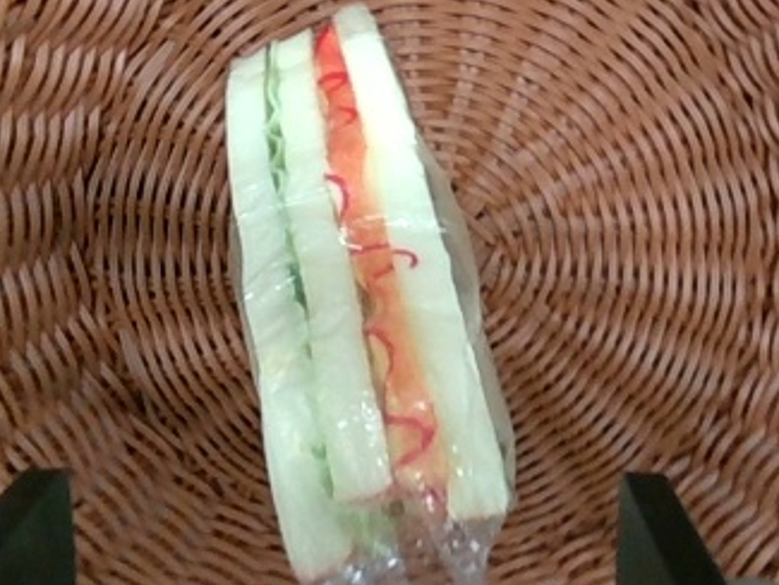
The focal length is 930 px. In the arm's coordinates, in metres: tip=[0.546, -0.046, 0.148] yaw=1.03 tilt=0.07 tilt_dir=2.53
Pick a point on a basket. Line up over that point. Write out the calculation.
Basket: pixel (667, 58)
Going straight down, the gripper lands at: (360, 432)
Error right in the image ≈ 0.090 m
Error up in the image ≈ 0.080 m
Image right, in the arm's axes = (cos(yaw), sin(yaw)) = (cos(1.03), sin(1.03)) = (0.515, 0.857)
Image up, in the arm's axes = (-sin(yaw), cos(yaw)) = (-0.857, 0.515)
Move = error right × image right + error up × image up = 0.090 × (0.515, 0.857) + 0.080 × (-0.857, 0.515) = (-0.022, 0.118) m
Target = tip + move = (0.546, -0.046) + (-0.022, 0.118) = (0.524, 0.072) m
Distance to move = √((-0.022)² + 0.118²) = 0.120 m
Lined up before the move (within 0.02 m)? 0.120 ≥ 0.02, so no
